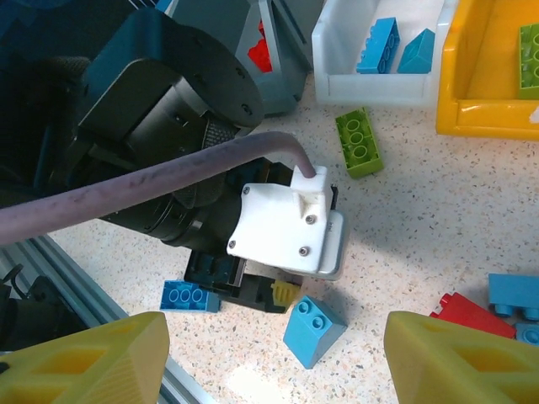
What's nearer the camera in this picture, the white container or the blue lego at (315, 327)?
blue lego
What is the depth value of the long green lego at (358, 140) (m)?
0.319
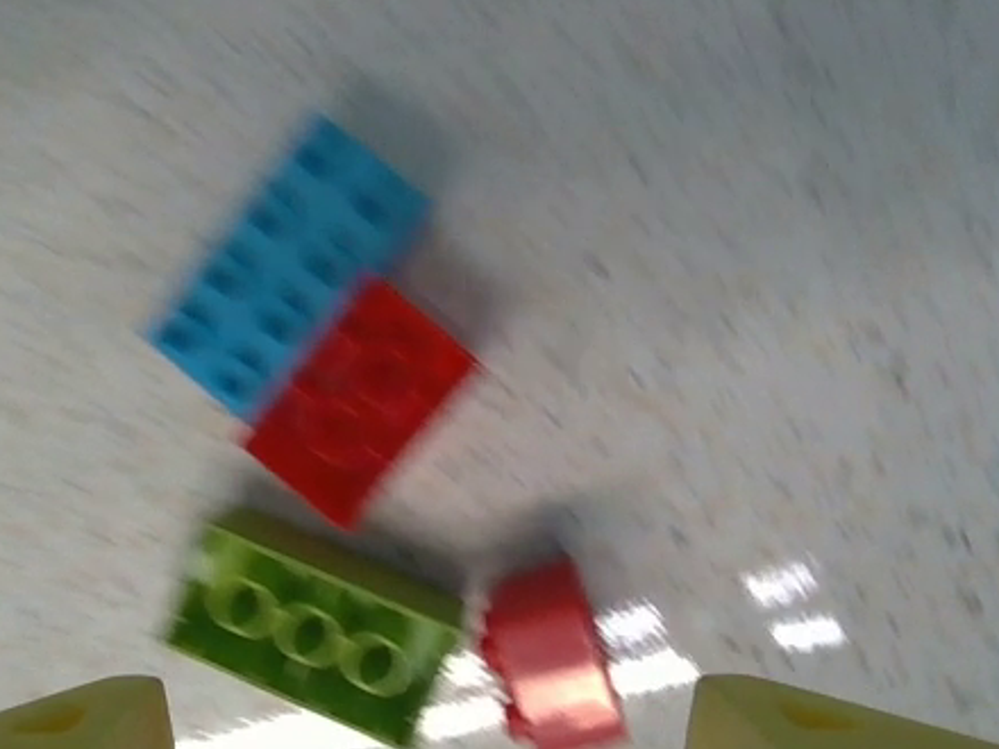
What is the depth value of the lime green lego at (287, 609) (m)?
0.201
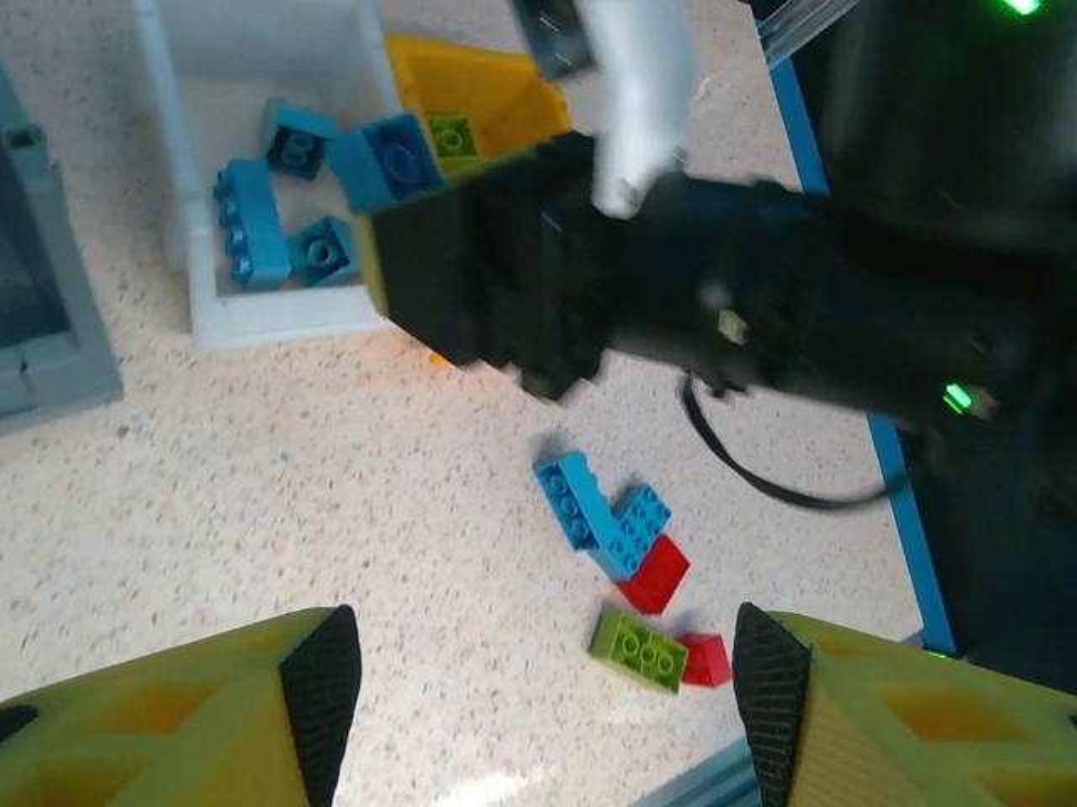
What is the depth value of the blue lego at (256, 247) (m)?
0.338
